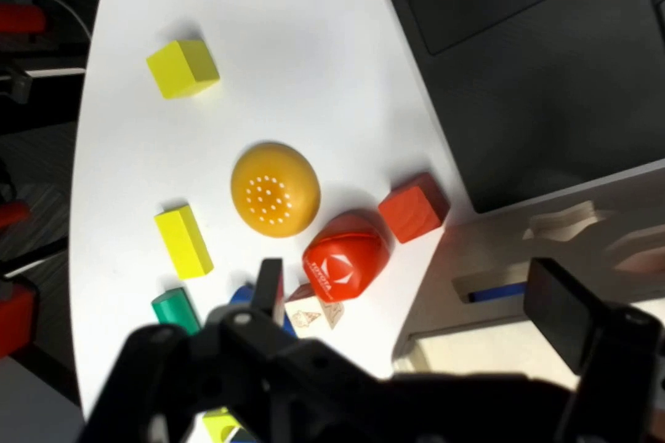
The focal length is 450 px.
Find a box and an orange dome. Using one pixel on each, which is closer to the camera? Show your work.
Box: pixel (488, 246), depth ≈ 22.3 cm
Orange dome: pixel (276, 190), depth ≈ 30.2 cm
Depths: 22.3 < 30.2
Answer: box
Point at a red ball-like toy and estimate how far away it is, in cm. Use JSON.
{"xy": [346, 259], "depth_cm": 26.9}
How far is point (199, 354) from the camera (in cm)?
11.1
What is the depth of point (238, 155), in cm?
32.6
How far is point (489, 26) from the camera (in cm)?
22.6
